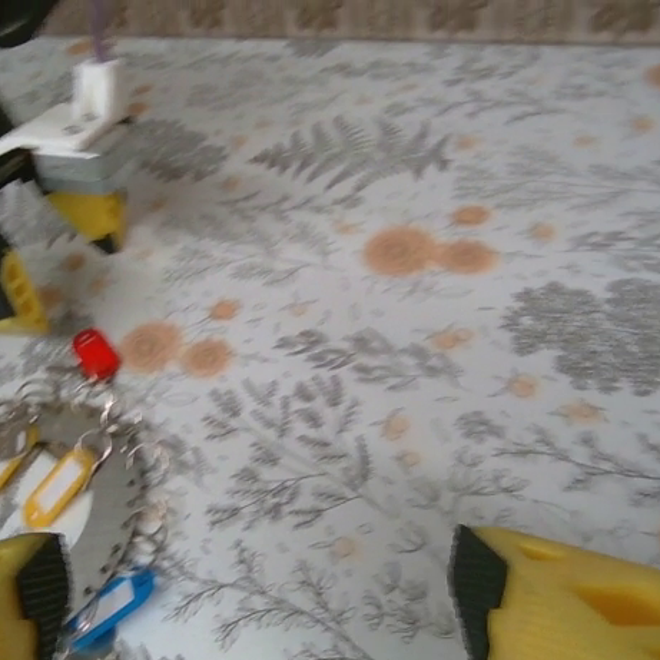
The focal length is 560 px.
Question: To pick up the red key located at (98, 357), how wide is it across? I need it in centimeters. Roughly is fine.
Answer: 2 cm

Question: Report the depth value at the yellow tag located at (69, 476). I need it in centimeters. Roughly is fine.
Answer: 31 cm

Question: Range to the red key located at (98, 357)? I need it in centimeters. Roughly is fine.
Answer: 34 cm

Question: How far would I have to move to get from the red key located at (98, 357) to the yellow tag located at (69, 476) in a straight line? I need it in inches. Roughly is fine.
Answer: 3 in

